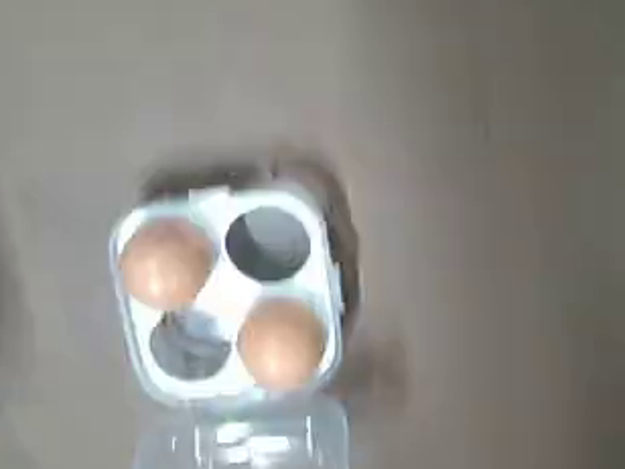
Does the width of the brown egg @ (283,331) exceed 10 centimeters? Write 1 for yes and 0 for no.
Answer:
0
